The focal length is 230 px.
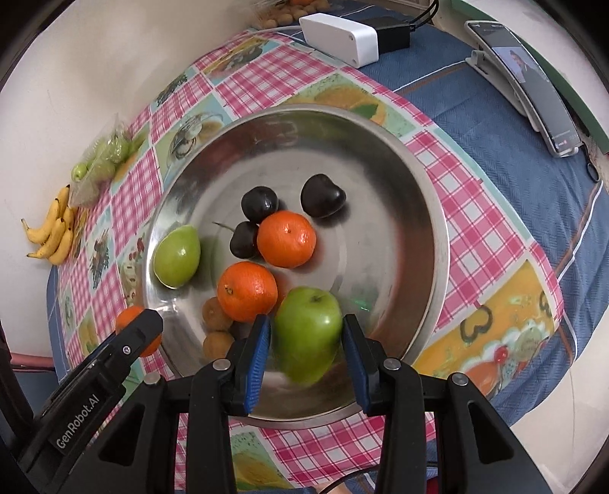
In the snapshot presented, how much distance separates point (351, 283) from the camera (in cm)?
15.0

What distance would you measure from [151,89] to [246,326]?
50.6 cm

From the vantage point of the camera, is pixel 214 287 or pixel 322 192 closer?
pixel 322 192

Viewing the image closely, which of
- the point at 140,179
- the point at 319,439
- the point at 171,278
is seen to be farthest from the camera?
the point at 140,179

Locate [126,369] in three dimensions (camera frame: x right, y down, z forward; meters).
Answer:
(-0.096, 0.059, 0.090)

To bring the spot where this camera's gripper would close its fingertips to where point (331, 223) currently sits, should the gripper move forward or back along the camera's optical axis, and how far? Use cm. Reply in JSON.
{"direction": "forward", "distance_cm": 3.3}

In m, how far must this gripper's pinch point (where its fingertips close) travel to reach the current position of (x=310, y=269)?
0.045

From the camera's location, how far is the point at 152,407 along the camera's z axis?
4.8 cm

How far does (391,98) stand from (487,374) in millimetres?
234

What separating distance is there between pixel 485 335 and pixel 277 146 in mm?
213

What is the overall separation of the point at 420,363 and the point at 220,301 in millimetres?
135

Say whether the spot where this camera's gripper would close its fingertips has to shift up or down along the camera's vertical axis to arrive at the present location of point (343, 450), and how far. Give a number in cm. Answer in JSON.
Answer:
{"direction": "down", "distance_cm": 10.0}

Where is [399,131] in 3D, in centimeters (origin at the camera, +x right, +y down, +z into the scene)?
(7.7, -10.5, 15.6)

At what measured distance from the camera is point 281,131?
17.0cm

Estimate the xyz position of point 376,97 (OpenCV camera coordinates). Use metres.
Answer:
(0.067, -0.150, 0.168)

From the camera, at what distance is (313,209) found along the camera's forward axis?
5.88 inches

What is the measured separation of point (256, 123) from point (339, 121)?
72 mm

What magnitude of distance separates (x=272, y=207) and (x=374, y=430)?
0.173 meters

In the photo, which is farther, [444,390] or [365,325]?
[365,325]

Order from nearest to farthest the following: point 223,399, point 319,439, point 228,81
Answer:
point 223,399 < point 319,439 < point 228,81

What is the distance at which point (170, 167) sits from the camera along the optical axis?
0.239m

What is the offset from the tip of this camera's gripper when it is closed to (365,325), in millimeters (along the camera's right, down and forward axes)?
(39, 5, 12)

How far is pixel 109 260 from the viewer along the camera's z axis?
0.849ft

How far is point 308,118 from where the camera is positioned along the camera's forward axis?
0.153 m

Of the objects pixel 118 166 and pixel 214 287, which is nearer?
pixel 214 287

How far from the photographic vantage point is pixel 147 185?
25.0cm

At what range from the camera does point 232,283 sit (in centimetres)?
13.8
